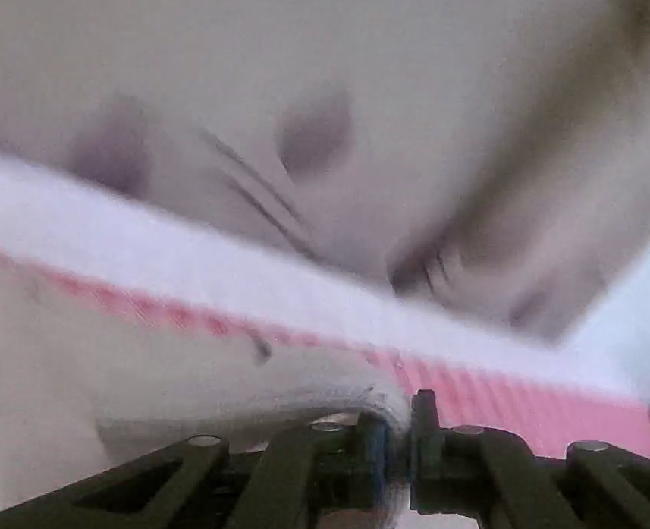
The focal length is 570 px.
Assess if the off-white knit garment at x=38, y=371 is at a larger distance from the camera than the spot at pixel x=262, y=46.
No.
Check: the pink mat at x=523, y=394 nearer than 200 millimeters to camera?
No.
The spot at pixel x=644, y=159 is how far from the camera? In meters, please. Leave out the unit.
0.407
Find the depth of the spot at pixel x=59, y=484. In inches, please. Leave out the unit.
8.9
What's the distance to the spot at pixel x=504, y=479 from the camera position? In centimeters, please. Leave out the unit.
7.8
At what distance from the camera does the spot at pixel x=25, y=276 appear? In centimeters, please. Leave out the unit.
30.2
